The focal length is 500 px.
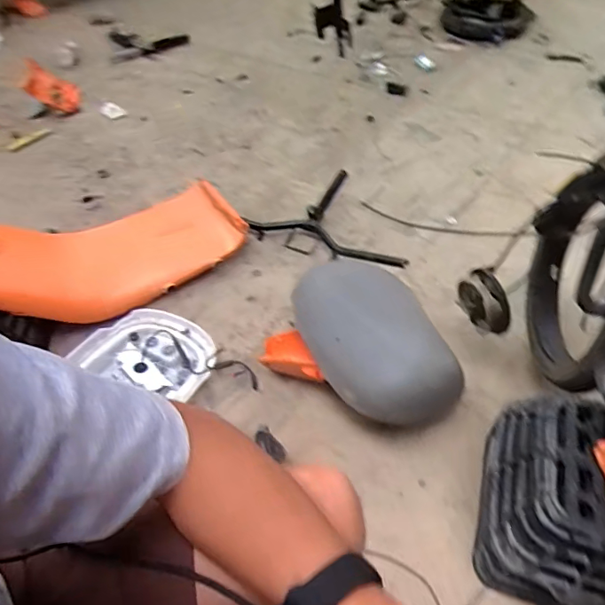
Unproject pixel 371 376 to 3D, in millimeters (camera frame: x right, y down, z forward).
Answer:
(116, 125, 847)

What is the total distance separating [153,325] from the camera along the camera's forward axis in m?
1.056

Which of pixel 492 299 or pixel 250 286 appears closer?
pixel 492 299

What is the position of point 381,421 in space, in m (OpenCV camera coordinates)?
(0.142, 0.216, 0.913)

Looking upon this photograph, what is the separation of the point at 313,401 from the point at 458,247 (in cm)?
57.5

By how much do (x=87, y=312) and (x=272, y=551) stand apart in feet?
2.804

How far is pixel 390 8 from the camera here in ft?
7.006

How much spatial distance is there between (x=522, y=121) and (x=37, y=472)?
5.904 ft

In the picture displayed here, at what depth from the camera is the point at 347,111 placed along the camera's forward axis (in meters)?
1.647

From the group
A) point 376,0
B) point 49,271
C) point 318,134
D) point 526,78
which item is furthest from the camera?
point 376,0

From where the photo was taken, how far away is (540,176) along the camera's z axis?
1.383 metres

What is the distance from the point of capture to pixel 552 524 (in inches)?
24.18

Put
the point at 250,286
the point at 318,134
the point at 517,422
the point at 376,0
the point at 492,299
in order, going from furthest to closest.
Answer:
the point at 376,0, the point at 318,134, the point at 250,286, the point at 492,299, the point at 517,422

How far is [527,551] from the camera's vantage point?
646 millimetres

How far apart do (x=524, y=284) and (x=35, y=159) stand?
4.501 feet

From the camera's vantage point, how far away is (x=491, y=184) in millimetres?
1396

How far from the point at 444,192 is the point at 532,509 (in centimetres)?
96.1

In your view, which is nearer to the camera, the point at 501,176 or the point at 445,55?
the point at 501,176

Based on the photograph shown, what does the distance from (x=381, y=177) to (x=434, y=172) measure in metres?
0.156

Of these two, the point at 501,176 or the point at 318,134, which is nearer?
the point at 501,176

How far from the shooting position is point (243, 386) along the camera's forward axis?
3.216 feet

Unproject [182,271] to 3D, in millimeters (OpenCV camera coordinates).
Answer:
(-264, -69, 1108)

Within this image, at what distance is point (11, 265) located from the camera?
1.012 m
